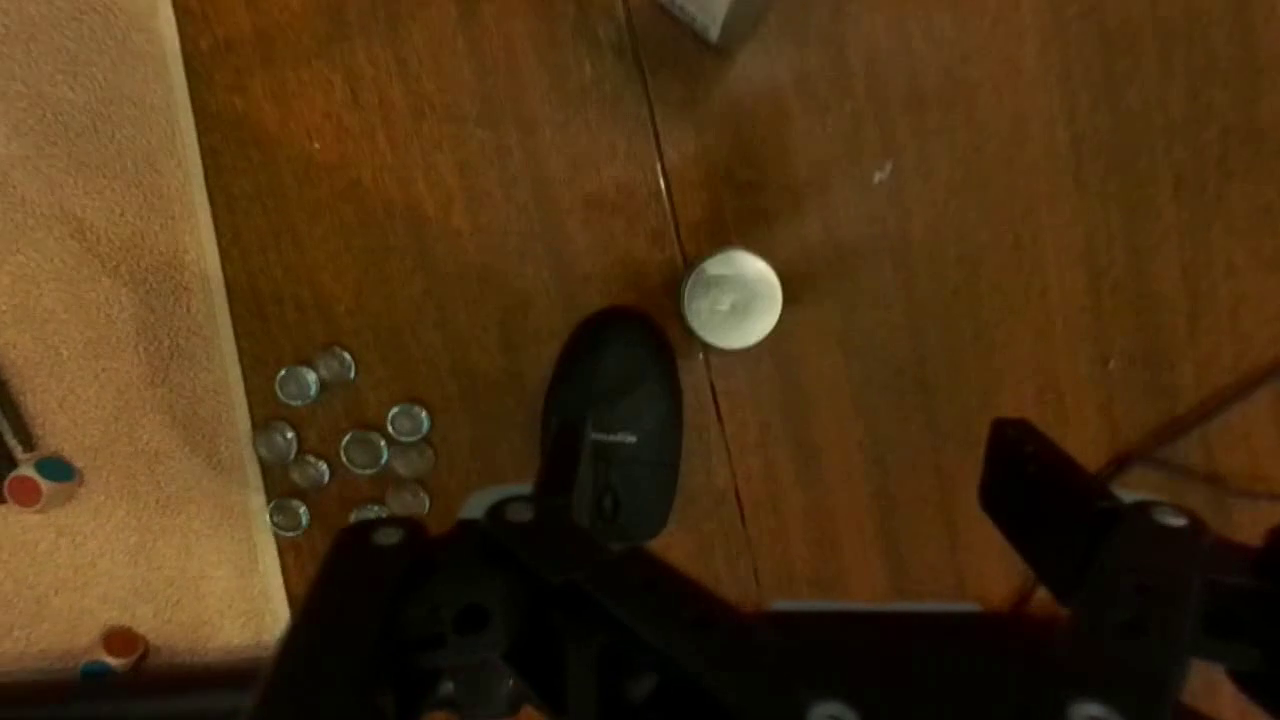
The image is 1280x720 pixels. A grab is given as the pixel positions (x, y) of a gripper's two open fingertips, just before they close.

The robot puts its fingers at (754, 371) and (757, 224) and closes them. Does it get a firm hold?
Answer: Yes

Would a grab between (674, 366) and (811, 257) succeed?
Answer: No

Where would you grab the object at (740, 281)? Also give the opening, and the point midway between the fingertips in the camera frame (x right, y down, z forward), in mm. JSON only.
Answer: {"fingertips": [[698, 352], [766, 246]], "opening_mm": 54, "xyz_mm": [38, -27, 319]}

